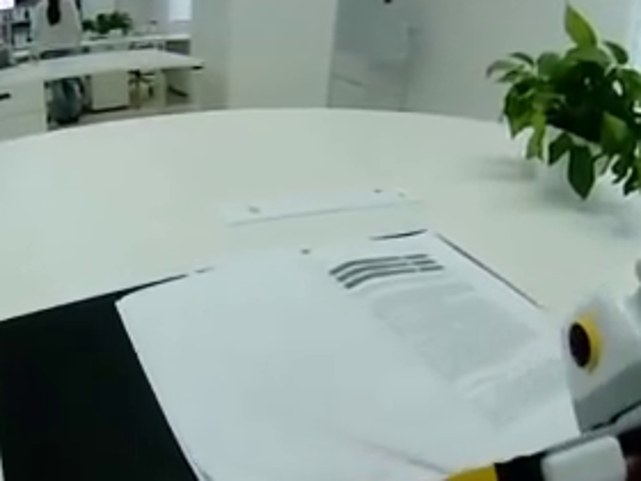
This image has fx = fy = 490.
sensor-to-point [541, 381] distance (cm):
35
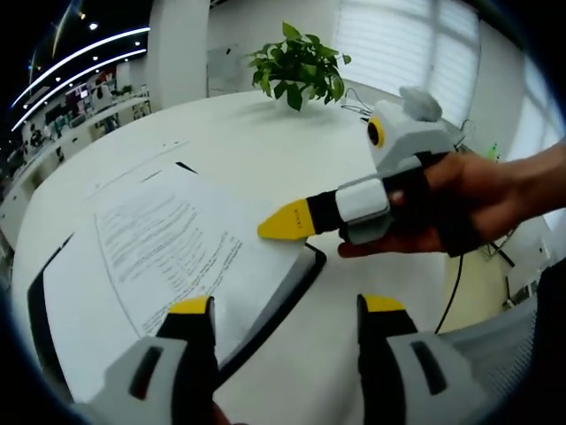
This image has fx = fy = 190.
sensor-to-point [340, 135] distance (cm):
51
